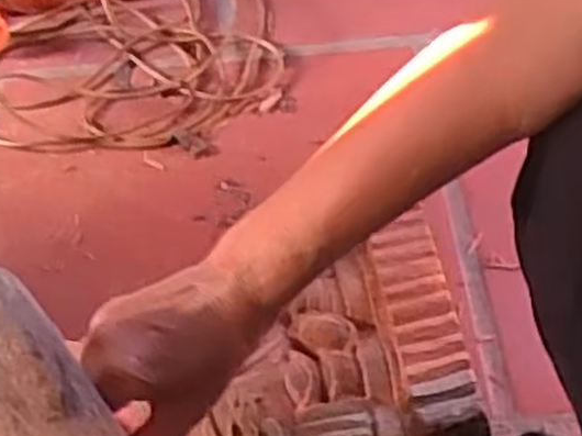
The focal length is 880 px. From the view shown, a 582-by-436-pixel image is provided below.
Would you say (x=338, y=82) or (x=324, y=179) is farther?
(x=338, y=82)

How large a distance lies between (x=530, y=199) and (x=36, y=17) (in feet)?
2.754

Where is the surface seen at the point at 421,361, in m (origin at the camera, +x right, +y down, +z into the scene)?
(0.080, 0.088, 0.538)

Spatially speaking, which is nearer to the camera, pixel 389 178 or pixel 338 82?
pixel 389 178

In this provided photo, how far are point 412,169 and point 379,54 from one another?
0.669 metres

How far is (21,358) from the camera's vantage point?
0.370 metres

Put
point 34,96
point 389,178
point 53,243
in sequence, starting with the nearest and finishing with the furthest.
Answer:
1. point 389,178
2. point 53,243
3. point 34,96

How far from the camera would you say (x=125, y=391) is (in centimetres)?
41.2

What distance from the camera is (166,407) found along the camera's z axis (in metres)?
0.446

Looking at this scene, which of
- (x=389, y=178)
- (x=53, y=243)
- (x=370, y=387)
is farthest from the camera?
(x=53, y=243)

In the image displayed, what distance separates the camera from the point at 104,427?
37.4 cm

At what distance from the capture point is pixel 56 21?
109.5 centimetres

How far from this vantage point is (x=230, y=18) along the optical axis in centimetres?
107.3

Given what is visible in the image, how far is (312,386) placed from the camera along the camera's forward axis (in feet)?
1.776

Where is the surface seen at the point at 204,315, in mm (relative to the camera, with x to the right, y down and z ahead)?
(-42, 48, 426)

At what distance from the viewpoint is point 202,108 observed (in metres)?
0.992

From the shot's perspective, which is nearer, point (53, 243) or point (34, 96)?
point (53, 243)

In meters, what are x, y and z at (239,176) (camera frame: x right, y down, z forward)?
(-0.054, -0.044, 0.929)

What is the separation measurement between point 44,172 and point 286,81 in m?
0.293

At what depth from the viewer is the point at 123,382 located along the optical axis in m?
0.411

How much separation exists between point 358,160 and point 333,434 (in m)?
0.187

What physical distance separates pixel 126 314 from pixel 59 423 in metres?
0.079

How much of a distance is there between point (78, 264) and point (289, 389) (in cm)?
40.0
